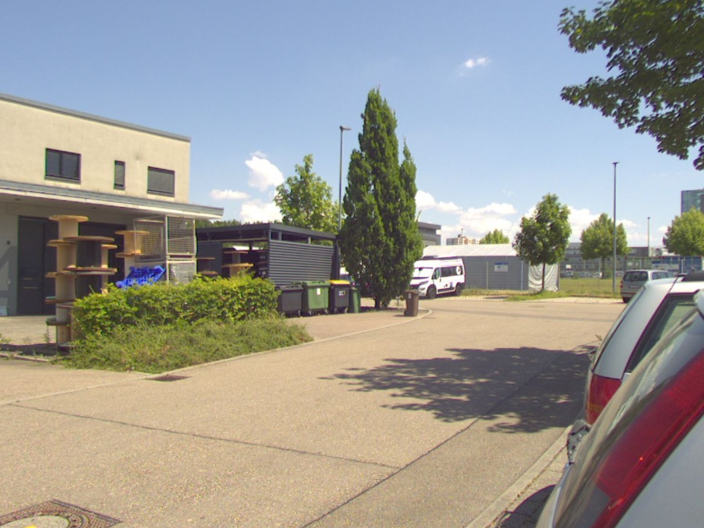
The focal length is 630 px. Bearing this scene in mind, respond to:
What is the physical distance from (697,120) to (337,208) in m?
20.0

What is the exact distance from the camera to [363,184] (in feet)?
87.3

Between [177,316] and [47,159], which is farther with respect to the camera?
[47,159]

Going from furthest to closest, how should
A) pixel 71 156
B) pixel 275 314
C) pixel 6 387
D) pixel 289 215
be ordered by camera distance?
pixel 289 215
pixel 71 156
pixel 275 314
pixel 6 387

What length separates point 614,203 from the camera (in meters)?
37.1

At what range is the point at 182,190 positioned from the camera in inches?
1321

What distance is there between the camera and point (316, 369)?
1062 cm

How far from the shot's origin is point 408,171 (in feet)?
87.0

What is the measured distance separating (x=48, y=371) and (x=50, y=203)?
16571mm

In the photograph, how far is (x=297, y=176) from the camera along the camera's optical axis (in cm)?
3408

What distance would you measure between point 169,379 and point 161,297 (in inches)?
120

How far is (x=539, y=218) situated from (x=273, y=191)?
15663mm

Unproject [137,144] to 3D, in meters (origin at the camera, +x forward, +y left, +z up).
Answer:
(31.43, 10.72, 5.80)

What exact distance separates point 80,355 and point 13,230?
1817 centimetres

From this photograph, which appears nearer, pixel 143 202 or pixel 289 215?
pixel 143 202

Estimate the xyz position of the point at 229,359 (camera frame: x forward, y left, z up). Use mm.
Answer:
(11925, 2327, -1760)

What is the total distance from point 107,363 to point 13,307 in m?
18.6

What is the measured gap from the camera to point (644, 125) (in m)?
11.0

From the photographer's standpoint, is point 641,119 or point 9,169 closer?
point 641,119

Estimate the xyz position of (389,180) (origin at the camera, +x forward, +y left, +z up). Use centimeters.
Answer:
(2622, -152, 337)

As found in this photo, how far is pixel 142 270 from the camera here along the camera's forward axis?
46.5 feet

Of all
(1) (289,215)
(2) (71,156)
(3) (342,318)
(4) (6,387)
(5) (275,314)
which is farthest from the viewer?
(1) (289,215)

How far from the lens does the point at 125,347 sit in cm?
1151
